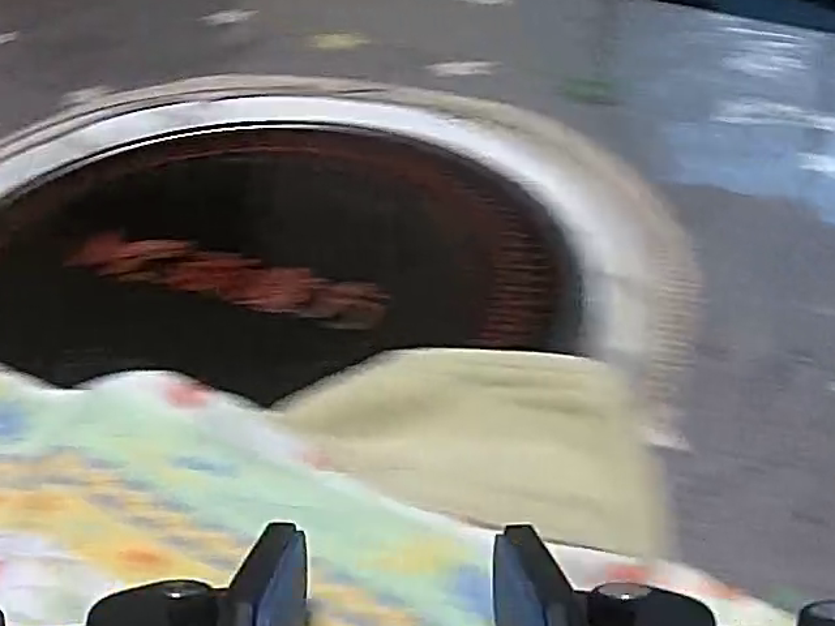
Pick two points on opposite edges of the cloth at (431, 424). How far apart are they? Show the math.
Actual size ≈ 9.6 cm
Edge pixels: (291, 399), (658, 466)
Apparent size = √((658 - 291)² + (466 - 399)²) = 373 px
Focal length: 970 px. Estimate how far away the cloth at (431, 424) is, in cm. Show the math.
Distance from the camera = focal length × actual size / apparent size = 970 × 9.6 / 373 = 25.0 cm
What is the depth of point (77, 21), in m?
0.54
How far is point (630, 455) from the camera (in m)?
0.23
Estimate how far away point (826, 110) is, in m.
0.41
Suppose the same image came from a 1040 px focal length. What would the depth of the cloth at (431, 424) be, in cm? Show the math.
Distance from the camera = focal length × actual size / apparent size = 1040 × 9.6 / 373 = 26.8 cm
